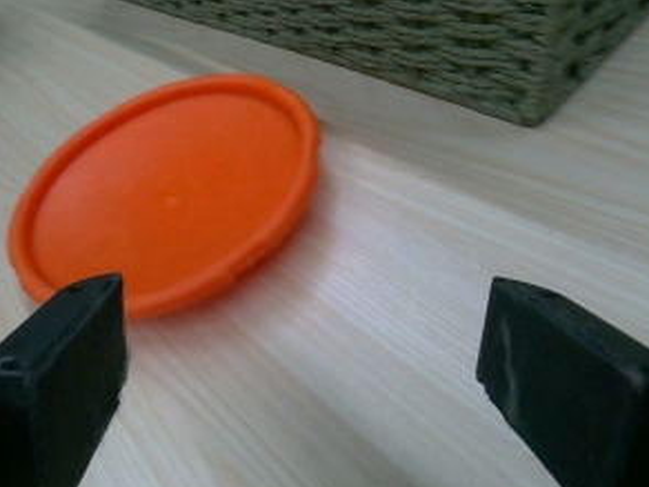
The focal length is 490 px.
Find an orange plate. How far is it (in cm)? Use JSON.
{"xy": [165, 199], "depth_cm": 23.3}
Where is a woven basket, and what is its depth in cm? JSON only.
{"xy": [498, 54], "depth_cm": 18.7}
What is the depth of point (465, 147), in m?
0.20
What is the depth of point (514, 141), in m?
0.20
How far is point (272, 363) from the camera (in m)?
0.17
